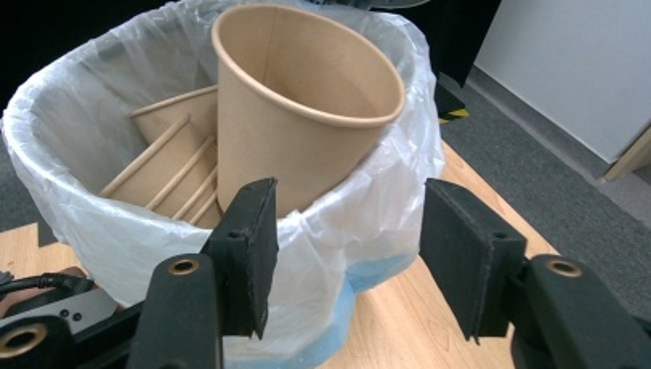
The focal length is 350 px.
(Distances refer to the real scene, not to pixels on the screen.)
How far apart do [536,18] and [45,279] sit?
1661 mm

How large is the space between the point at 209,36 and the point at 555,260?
0.26m

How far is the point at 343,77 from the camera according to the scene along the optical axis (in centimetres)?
18.2

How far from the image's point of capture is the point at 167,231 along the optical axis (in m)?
0.12

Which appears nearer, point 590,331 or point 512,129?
point 590,331

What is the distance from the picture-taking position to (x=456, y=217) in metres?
0.08

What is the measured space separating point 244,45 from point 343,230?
0.10m

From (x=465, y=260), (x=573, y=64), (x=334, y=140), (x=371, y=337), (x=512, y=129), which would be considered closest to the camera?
(x=465, y=260)

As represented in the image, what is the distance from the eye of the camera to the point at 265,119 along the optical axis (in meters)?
0.13

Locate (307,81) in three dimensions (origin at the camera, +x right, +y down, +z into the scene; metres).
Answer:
(-0.010, -0.057, 0.190)

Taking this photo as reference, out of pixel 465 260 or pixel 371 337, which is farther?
pixel 371 337

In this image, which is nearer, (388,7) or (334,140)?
(334,140)

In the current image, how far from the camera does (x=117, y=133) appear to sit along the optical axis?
8.86 inches

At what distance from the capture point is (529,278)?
0.07 meters

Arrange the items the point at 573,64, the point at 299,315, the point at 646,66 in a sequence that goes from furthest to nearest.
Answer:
the point at 573,64, the point at 646,66, the point at 299,315

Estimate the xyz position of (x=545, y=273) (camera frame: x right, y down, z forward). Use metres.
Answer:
(0.040, 0.016, 0.063)

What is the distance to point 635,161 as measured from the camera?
129.5cm

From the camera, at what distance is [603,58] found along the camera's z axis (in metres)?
1.20

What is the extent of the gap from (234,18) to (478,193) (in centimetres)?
40.2

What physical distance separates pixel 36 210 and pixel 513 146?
1806mm

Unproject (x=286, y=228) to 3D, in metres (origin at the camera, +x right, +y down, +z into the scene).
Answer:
(-0.014, 0.016, 0.127)

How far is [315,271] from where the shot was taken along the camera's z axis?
0.477 feet

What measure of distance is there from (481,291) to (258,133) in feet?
0.32
